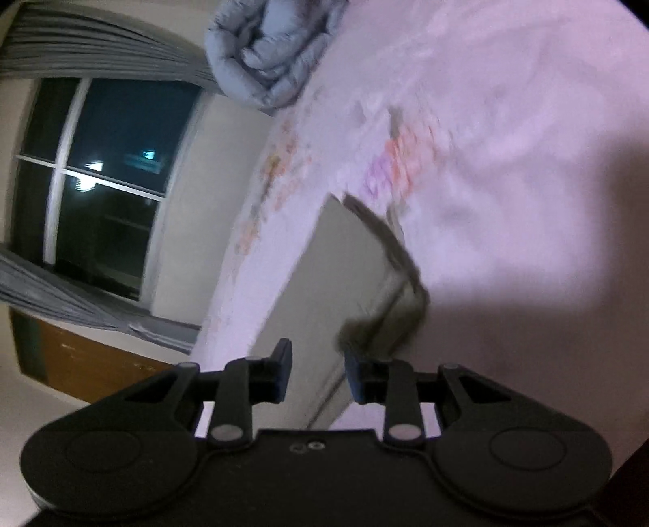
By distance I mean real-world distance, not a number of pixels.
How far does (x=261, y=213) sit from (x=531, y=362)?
0.65m

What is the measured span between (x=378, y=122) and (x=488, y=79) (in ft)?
0.45

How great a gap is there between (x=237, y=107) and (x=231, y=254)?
1.11 m

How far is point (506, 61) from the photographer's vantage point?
0.13 meters

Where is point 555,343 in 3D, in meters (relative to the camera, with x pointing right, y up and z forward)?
(0.092, -0.025, 0.089)

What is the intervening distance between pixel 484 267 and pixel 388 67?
0.28m

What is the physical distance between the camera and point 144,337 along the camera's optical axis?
1833 mm

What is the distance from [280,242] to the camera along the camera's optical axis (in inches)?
18.09

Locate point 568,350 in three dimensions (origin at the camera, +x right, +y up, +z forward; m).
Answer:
(0.095, -0.027, 0.083)

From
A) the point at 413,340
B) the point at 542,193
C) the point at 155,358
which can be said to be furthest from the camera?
the point at 155,358

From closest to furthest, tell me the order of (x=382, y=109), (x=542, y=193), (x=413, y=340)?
1. (x=542, y=193)
2. (x=413, y=340)
3. (x=382, y=109)

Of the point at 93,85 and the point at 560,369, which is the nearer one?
the point at 560,369

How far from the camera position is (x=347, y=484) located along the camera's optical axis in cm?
4.3

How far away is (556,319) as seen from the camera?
0.09 meters

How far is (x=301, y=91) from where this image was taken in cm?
75.5

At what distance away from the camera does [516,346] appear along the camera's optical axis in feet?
0.34

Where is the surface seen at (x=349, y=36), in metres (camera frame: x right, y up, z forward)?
(0.065, 0.509, 0.483)

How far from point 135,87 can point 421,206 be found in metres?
2.07

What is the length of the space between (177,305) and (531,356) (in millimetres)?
2176

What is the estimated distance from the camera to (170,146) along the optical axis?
161.1cm

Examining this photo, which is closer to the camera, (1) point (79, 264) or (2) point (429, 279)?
(2) point (429, 279)

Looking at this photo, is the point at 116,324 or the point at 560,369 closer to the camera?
the point at 560,369

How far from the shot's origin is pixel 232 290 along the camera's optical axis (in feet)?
2.56
